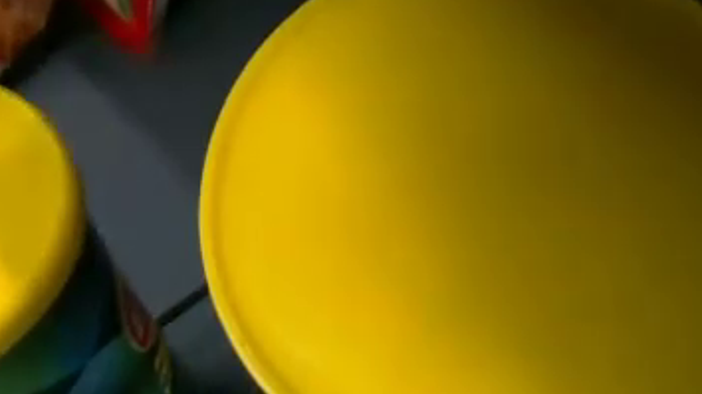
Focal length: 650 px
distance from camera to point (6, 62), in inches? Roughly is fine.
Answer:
about 16 inches
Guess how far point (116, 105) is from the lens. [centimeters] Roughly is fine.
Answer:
about 42 centimeters
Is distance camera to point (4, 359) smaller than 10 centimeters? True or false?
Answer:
false
